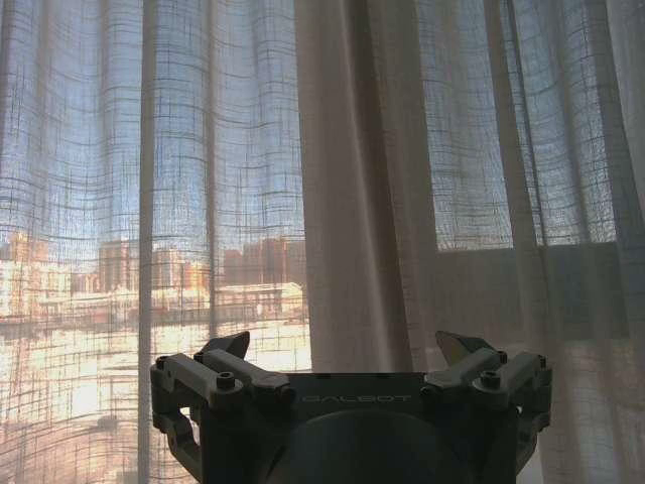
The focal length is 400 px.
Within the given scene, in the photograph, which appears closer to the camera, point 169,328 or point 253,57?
point 169,328

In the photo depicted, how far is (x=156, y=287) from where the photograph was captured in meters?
0.543

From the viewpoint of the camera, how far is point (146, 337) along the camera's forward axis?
0.540m

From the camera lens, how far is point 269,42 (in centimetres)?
70.8

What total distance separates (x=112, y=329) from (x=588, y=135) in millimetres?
793

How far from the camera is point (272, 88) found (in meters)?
0.697

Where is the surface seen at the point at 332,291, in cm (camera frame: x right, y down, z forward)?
(1.4, 7.1, 62.0)

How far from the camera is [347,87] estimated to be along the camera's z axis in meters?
0.638

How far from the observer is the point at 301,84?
690 mm

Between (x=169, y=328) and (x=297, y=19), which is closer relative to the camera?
(x=169, y=328)

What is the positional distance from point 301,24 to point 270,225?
0.366 m

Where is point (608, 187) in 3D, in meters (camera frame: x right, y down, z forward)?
(0.404, -0.084, 0.558)

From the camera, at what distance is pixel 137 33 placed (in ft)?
2.311

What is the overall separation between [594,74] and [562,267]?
28.8 centimetres

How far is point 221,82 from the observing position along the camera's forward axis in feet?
2.271

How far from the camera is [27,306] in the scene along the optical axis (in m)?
0.598

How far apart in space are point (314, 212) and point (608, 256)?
17.02 inches

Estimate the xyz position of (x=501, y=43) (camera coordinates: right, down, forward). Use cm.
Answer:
(28.5, -32.4, 63.1)

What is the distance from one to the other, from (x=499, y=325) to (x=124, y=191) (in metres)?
0.648

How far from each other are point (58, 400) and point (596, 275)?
0.813 m
